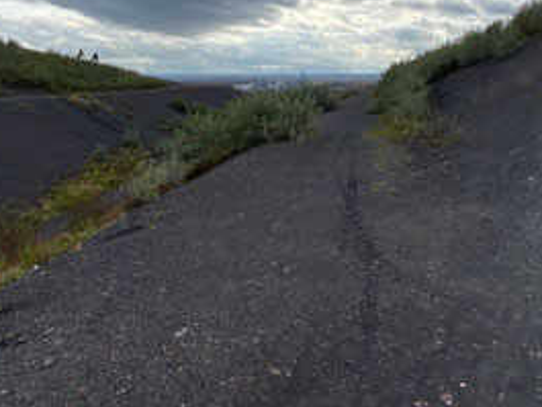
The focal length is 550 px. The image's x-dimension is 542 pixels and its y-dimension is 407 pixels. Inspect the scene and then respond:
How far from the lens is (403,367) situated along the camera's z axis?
3988 millimetres

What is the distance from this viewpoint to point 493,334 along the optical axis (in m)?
4.23

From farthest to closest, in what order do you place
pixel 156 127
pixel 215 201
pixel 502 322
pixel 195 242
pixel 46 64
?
pixel 46 64 → pixel 156 127 → pixel 215 201 → pixel 195 242 → pixel 502 322

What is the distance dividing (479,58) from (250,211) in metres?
9.66

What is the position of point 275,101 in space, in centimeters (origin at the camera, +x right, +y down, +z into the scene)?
(12, -242, 1272)

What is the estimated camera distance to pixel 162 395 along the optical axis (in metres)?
4.01

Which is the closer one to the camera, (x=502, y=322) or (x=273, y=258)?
(x=502, y=322)

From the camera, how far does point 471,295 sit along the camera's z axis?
4766mm

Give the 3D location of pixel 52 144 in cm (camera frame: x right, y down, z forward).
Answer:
(-544, -155, 1414)

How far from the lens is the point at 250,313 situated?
16.4ft

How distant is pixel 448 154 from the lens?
8752 millimetres

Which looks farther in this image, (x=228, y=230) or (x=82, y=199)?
(x=82, y=199)

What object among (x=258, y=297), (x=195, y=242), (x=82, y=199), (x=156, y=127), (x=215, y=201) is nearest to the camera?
(x=258, y=297)

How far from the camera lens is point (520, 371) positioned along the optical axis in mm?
3829

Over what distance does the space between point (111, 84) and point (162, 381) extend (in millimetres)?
24226

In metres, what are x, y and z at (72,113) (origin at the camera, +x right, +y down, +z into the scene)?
(-5.86, -2.74, 16.64)

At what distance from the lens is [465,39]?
15.1 meters

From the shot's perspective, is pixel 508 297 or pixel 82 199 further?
pixel 82 199

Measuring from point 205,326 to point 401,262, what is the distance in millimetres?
2028

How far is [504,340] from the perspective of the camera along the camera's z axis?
415cm

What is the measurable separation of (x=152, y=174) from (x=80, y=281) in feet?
14.3

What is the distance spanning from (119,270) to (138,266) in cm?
20

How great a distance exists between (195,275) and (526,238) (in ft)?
11.4
